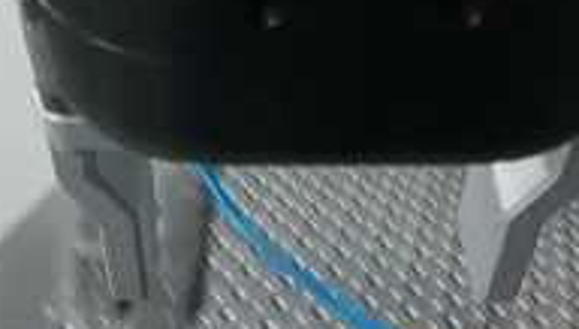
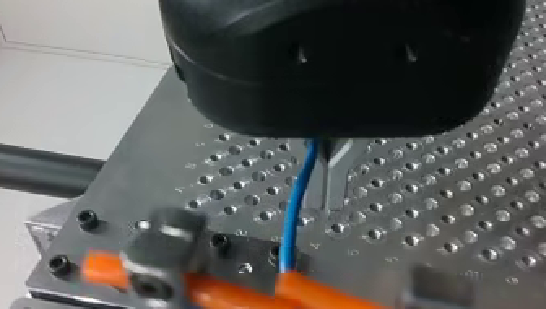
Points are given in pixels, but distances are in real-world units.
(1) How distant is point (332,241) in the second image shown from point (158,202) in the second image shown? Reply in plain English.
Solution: I'd say 3.9 inches.
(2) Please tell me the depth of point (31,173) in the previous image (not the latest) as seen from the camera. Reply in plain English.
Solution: Depth: 56.2 inches.
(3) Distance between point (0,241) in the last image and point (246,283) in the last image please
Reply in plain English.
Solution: Just about 43.8 inches.
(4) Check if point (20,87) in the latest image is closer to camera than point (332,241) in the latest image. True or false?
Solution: false
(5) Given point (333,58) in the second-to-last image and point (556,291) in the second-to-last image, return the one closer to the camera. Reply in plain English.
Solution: The closer one is point (333,58) in the second-to-last image.
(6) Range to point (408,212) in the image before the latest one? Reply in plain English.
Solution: It's 20.8 inches away.
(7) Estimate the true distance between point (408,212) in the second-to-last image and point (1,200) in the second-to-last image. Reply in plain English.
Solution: Estimated: 42.4 inches.
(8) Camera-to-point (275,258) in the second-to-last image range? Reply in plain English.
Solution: It's 18.2 inches away.
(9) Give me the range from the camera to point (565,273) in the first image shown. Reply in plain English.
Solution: Close to 19.3 inches.
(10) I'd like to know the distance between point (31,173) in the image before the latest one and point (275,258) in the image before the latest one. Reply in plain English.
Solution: I get 41.1 inches.
